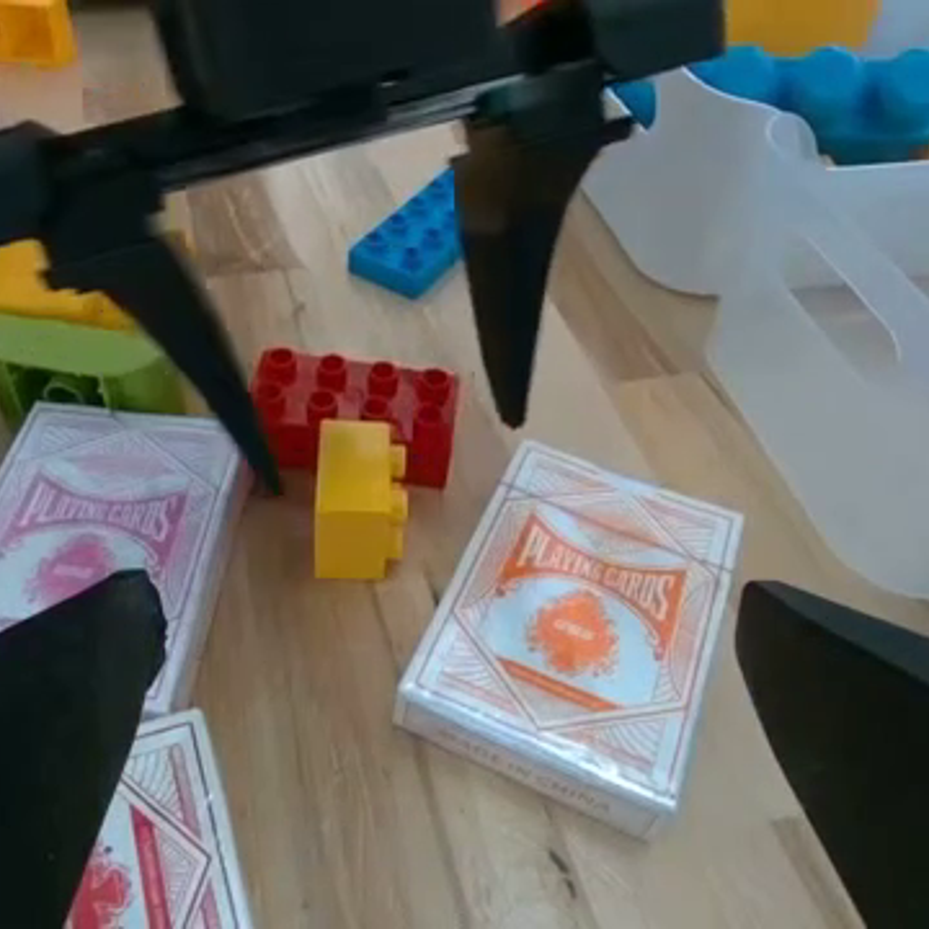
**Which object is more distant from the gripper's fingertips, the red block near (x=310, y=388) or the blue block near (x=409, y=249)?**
The blue block

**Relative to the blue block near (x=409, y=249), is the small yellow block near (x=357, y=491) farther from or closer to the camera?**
Closer

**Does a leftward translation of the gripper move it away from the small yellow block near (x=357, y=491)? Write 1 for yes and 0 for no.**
0

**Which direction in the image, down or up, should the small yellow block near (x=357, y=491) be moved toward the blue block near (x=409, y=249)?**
Up

